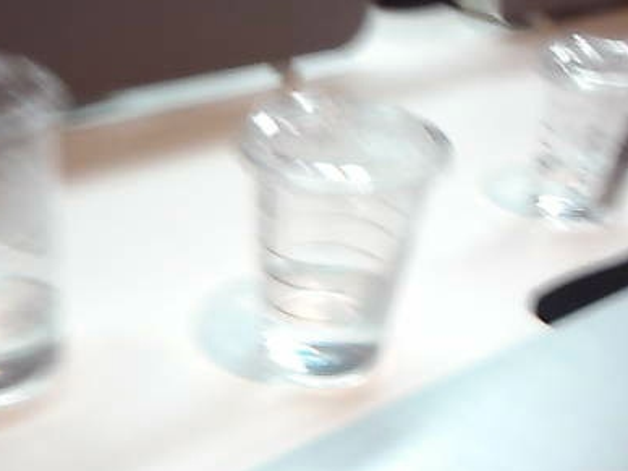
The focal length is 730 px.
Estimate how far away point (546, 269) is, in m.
0.488
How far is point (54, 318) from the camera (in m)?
0.366
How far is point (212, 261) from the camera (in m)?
0.484
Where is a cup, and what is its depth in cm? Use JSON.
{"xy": [343, 169], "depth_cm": 31.8}
